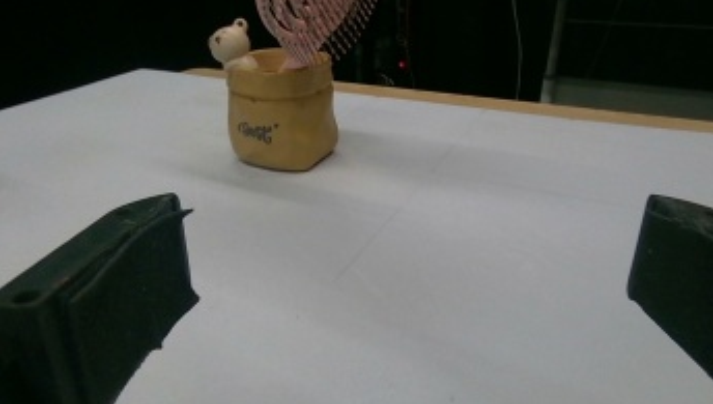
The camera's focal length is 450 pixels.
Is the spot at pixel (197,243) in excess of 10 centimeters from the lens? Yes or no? Yes
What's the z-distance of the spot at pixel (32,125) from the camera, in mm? 466 millimeters.
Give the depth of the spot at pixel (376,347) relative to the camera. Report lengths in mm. It's roughly 191 millimeters from the lens.
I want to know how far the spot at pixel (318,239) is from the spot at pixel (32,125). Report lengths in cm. Looks like 38.3 centimeters.
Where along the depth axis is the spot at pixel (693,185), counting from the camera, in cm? Close to 28.5 centimeters.
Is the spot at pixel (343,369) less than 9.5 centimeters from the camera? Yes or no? No
